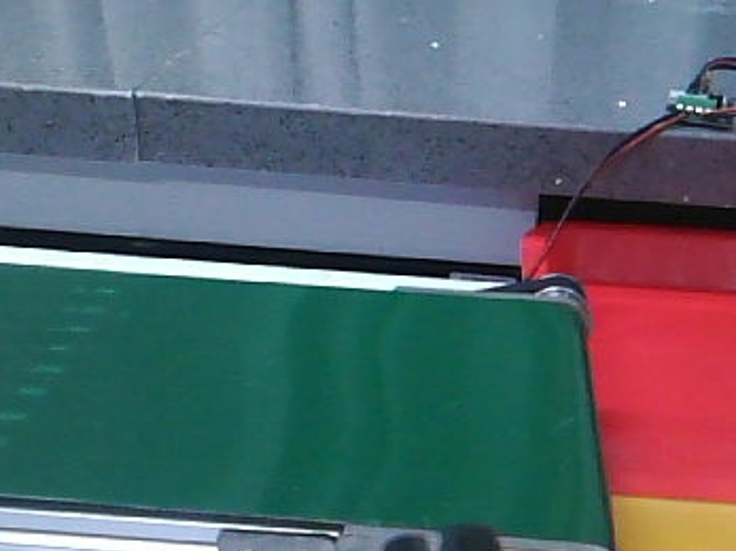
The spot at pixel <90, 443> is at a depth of 12.6 inches.
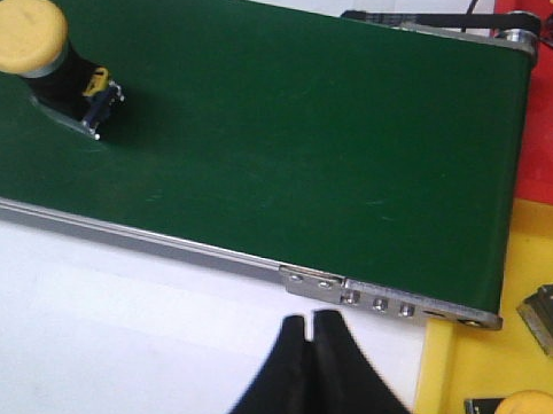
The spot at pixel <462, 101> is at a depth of 12.1 inches.
